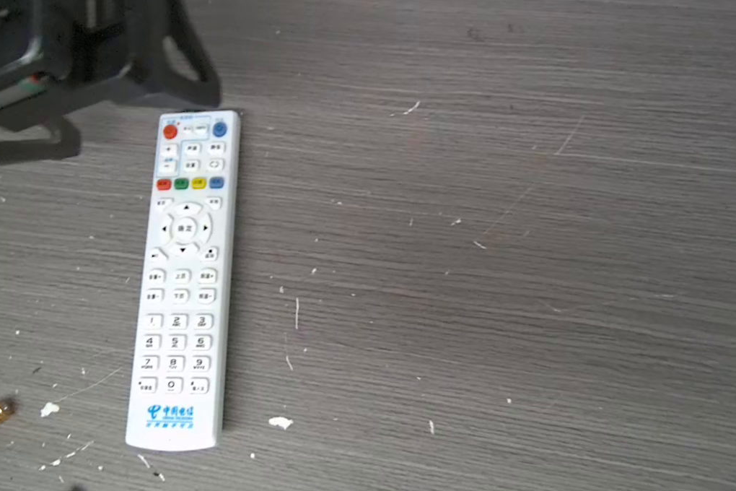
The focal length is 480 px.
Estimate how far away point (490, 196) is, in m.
0.280
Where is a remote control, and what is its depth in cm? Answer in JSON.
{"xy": [184, 302], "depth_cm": 27.0}
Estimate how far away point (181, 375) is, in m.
0.261
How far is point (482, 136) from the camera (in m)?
0.288
